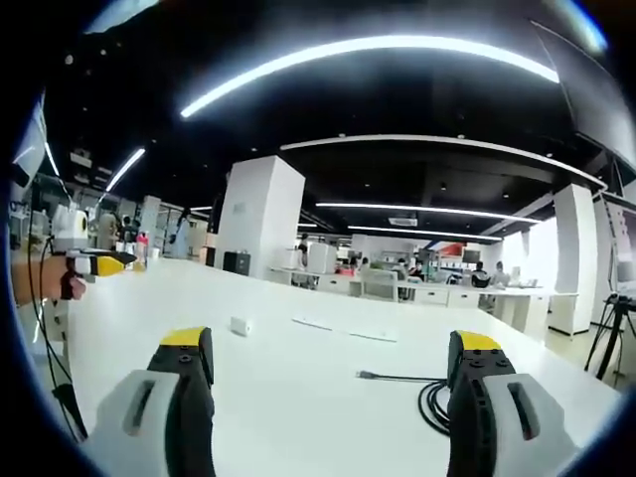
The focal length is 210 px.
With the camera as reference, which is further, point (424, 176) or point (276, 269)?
point (424, 176)

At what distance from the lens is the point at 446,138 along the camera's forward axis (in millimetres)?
2207

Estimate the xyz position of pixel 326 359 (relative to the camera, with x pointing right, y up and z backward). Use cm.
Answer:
(-0.7, -21.9, -34.7)

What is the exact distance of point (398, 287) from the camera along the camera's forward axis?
2.365m

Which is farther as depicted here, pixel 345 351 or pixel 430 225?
pixel 430 225

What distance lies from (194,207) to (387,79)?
6.040m

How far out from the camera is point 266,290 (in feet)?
3.321

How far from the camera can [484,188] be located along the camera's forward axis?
3.318m

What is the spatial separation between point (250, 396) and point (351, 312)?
0.600m

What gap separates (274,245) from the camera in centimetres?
340.0

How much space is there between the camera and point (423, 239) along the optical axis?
5.527m

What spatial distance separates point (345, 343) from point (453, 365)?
399 millimetres

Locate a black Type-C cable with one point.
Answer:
(421, 406)

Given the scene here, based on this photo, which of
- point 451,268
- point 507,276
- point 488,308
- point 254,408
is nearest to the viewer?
point 254,408

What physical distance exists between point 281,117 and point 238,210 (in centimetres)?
171.9

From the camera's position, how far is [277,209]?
3.436m

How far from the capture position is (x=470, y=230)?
17.111 ft

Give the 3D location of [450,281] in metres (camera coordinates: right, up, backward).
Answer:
(3.514, -1.165, -5.325)
